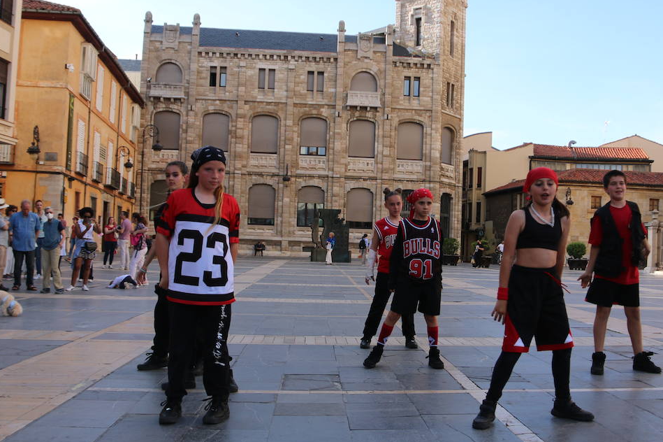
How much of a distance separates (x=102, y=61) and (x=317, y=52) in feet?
62.5

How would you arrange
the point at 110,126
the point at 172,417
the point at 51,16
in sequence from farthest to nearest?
the point at 110,126, the point at 51,16, the point at 172,417

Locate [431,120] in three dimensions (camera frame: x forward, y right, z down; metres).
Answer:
(48.37, 7.47, -7.47)

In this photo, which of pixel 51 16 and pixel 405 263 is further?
pixel 51 16

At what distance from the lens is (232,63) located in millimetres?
49033

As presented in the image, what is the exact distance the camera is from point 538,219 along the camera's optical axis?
441cm

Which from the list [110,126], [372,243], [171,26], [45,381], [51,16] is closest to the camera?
[45,381]

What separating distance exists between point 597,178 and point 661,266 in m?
17.0

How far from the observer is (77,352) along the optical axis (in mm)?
6601

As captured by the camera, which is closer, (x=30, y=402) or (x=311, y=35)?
(x=30, y=402)

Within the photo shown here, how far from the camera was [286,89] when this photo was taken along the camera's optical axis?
4887 cm

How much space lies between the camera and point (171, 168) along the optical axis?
5.85 meters

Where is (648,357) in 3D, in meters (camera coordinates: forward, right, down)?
(5.95, 2.99, 1.28)

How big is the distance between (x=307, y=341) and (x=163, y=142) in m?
43.6

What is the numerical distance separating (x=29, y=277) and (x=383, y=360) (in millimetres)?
9660

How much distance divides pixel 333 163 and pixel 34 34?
2360 cm

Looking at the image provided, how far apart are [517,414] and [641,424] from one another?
802 millimetres

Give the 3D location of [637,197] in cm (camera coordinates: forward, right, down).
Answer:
(4903, 2357, -181)

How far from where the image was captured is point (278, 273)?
2301 centimetres

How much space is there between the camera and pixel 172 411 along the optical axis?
164 inches

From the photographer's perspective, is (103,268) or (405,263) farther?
(103,268)

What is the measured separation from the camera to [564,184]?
4810cm

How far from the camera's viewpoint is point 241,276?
2039 centimetres
